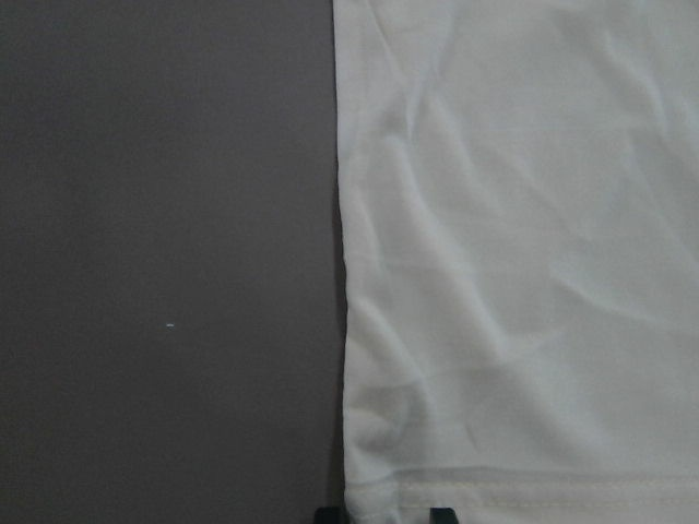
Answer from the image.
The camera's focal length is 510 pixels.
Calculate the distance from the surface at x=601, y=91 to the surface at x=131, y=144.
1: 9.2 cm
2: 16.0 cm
2
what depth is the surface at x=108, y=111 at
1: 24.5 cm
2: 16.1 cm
2
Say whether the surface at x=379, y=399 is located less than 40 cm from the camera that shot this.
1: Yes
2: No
1
